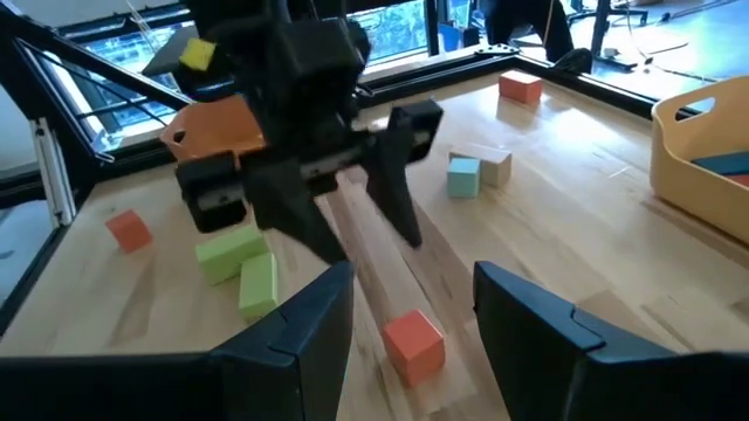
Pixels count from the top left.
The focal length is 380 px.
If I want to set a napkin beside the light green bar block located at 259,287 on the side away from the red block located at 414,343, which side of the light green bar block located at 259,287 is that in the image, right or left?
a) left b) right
a) left
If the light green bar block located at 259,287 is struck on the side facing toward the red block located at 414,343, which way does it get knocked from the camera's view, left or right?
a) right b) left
b) left
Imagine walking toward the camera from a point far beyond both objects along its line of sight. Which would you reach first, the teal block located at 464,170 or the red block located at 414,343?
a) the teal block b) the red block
a) the teal block
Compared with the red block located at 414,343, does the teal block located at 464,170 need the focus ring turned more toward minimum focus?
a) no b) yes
a) no
